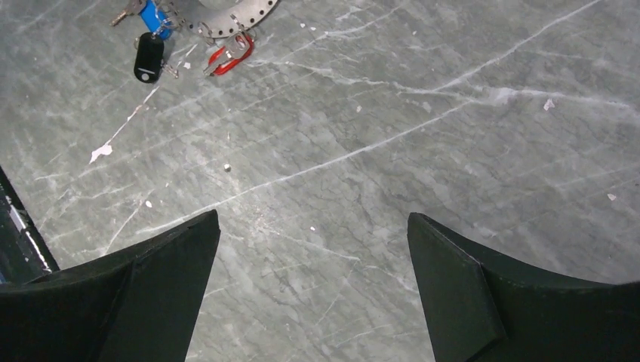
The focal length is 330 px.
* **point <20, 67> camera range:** 38.2 centimeters
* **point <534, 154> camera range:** 23.9 centimeters
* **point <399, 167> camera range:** 26.4 centimeters
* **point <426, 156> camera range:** 25.9 centimeters
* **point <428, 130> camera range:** 26.0 centimeters
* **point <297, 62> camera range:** 29.1 centimeters
